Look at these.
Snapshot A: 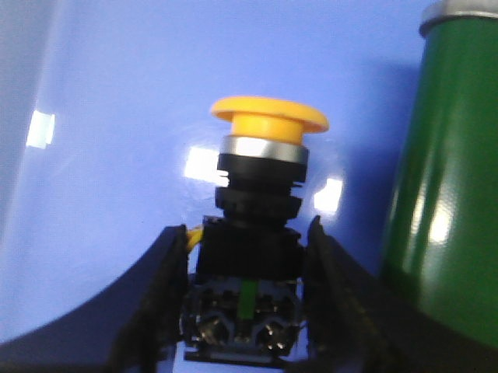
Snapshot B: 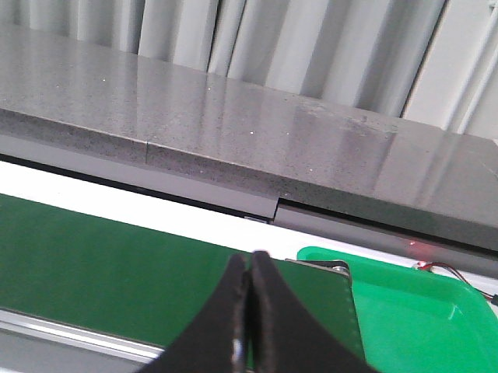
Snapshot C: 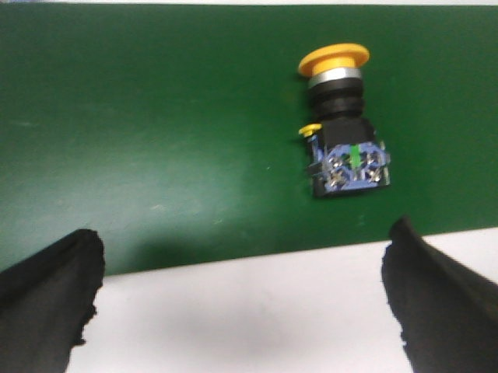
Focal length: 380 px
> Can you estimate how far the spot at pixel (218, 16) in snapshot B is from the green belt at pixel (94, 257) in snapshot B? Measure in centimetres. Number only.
89.0
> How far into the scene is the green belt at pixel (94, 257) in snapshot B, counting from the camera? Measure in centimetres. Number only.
38.4
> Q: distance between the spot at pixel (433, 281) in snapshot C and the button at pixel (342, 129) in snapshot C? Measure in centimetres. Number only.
13.9
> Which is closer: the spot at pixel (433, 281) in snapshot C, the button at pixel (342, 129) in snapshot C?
spot at pixel (433, 281) in snapshot C
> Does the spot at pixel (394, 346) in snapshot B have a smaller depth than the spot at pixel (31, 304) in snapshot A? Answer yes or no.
No
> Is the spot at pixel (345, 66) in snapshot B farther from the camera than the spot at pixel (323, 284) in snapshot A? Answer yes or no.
Yes
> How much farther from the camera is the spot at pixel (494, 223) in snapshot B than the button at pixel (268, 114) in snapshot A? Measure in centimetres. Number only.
48.1
